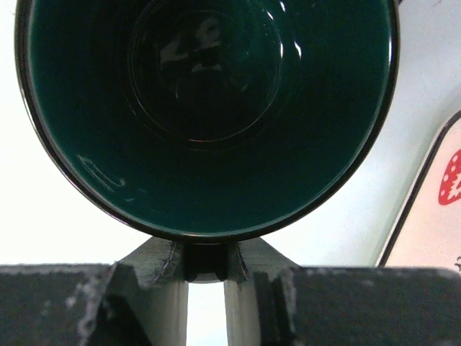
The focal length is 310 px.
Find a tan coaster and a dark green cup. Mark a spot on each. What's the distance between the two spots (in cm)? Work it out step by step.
Tan coaster: at (450, 234), depth ≈ 29.6 cm
Dark green cup: at (208, 102), depth ≈ 15.3 cm
Gap in the image plane ≈ 25.2 cm
Depth gap = 29.6 − 15.3 = 14.3 cm
Straight-line distance = √(gap in the image plane² + depth gap²) = √(25.2² + 14.3²) = 29.0 cm
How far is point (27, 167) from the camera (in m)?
0.216
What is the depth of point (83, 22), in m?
0.106
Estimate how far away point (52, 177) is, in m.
0.221
